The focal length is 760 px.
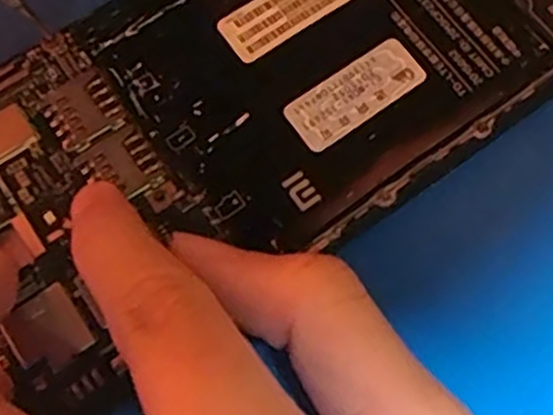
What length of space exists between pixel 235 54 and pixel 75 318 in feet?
0.21

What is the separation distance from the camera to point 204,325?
0.11m

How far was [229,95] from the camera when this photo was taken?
16.0 centimetres

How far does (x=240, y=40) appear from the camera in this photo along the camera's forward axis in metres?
0.16

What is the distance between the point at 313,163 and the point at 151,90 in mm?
38

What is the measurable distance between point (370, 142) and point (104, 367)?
0.221 feet

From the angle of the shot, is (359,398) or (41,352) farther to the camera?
(41,352)

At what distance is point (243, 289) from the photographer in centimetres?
12.6

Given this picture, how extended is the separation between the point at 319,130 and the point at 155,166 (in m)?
0.03

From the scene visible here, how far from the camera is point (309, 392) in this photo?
0.12 meters

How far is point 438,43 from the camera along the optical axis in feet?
0.53

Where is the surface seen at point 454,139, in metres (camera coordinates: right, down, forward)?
(0.037, -0.014, 0.154)

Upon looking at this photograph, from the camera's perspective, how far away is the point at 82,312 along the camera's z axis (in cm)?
14.5

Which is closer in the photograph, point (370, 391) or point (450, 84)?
point (370, 391)

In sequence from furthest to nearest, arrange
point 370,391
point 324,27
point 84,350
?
1. point 324,27
2. point 84,350
3. point 370,391

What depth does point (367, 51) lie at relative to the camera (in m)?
0.16

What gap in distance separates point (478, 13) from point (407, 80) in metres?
0.02

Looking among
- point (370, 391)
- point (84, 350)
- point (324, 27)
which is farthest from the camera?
point (324, 27)

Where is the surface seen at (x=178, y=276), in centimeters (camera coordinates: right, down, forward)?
(-1.5, 1.1, 12.0)

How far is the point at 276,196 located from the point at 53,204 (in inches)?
1.71

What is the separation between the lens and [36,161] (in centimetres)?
15.3

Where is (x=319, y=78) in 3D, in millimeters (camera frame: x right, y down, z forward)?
(9, -28, 161)
